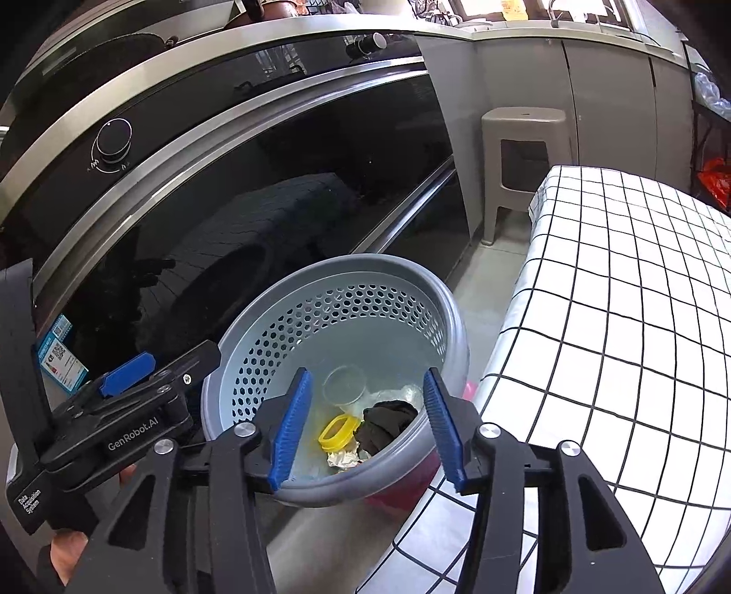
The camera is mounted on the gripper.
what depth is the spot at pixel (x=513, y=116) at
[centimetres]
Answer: 60.7
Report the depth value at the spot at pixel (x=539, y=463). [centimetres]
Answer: 6.3
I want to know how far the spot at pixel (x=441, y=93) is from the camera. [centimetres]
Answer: 54.0
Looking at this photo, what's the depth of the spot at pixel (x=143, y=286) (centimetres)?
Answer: 23.6
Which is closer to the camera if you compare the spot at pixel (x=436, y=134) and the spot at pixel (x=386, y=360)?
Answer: spot at pixel (x=386, y=360)
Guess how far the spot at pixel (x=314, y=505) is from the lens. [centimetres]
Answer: 15.2
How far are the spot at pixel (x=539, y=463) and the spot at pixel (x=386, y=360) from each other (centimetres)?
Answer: 33.9
